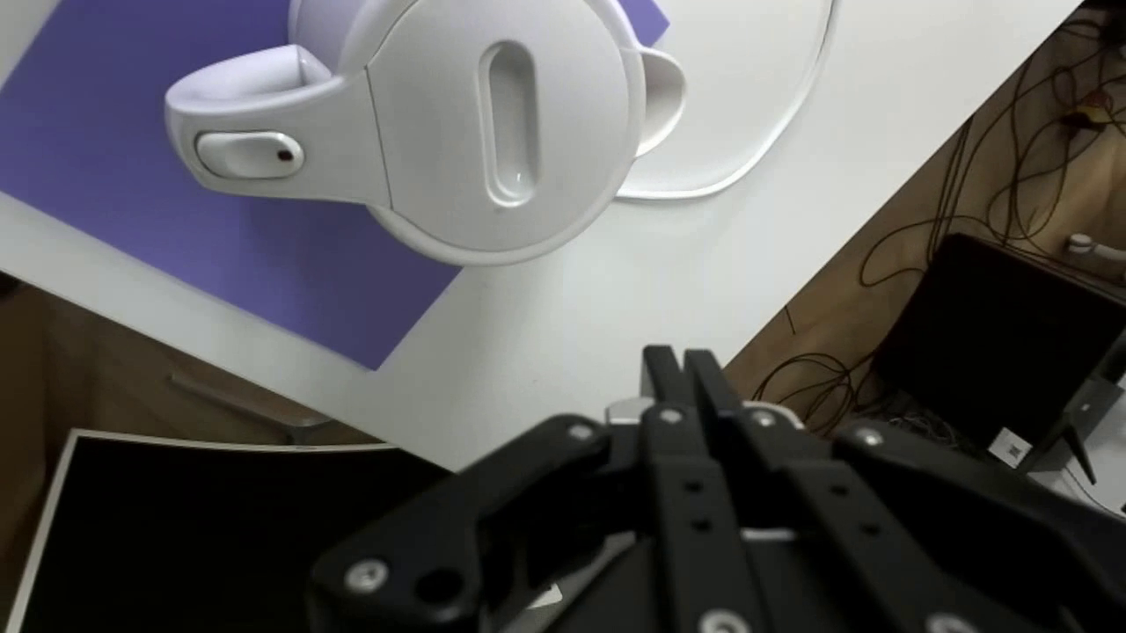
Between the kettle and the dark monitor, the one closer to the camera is the kettle.
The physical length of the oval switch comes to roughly 3.9 centimeters.
